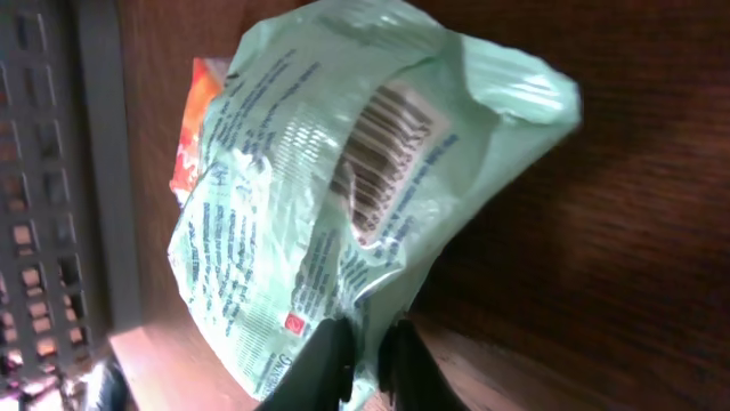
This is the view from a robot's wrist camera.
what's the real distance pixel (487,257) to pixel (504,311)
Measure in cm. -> Straight line: 1.3 cm.
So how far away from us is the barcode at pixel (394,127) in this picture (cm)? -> Roughly 6.0 cm.
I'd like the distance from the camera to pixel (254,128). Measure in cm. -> Maybe 7.6 cm.
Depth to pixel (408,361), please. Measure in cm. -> 6.4 cm.
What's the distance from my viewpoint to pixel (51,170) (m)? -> It's roughly 0.268 m from the lens.
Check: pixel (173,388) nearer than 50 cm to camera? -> Yes.
